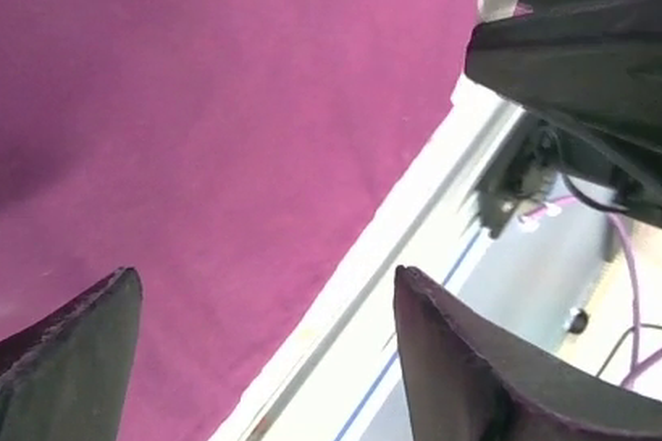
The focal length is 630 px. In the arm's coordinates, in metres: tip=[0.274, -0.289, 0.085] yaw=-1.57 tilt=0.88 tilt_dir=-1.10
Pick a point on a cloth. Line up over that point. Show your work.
Cloth: at (104, 23)
Spot straight below the gripper: (101, 174)
Offset right in the image: about 0.007 m
Offset up in the image: about 0.045 m
Image right, in the arm's axes = (cos(yaw), sin(yaw)) = (cos(-1.57), sin(-1.57)) = (0.001, -1.000)
Image up, in the arm's axes = (-sin(yaw), cos(yaw)) = (1.000, 0.001)
Move = offset right * image right + offset up * image up = 0.007 * (0.001, -1.000) + 0.045 * (1.000, 0.001) = (0.045, -0.007) m
Goal = tip + move = (0.274, -0.289) + (0.045, -0.007) = (0.319, -0.296) m
Distance to move = sqrt(0.045^2 + (-0.007)^2) = 0.046 m
Already lined up (within 0.02 m)? 0.046 >= 0.02, so no
